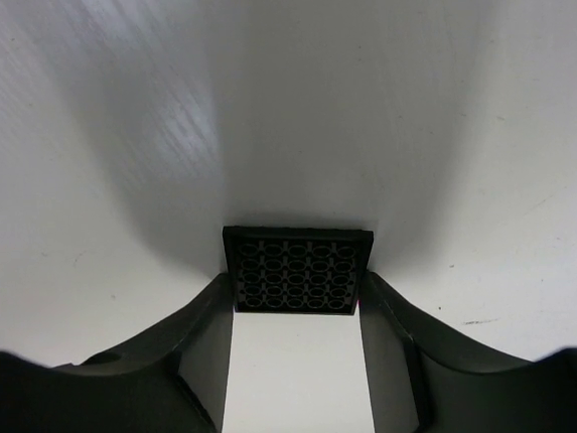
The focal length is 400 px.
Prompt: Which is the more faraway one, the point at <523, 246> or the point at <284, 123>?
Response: the point at <523, 246>

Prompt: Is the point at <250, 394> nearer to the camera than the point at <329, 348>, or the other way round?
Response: the point at <329, 348>

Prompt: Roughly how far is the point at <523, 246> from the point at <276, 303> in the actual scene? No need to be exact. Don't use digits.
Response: nine centimetres

